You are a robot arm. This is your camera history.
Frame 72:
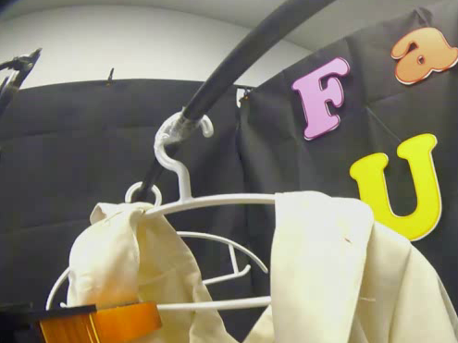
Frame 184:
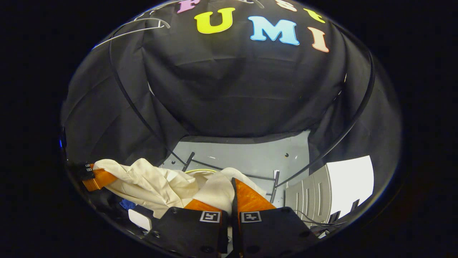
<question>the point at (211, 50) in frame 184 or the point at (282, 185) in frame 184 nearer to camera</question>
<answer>The point at (211, 50) in frame 184</answer>
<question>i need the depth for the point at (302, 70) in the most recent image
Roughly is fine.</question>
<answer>Approximately 619 mm</answer>
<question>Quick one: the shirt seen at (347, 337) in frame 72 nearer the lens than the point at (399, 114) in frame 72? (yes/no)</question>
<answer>Yes</answer>
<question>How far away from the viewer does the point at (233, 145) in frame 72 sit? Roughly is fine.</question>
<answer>Approximately 1360 mm</answer>
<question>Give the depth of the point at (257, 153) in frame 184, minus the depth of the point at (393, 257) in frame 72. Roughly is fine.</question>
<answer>1070 mm</answer>
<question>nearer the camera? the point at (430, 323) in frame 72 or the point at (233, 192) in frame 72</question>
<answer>The point at (430, 323) in frame 72</answer>
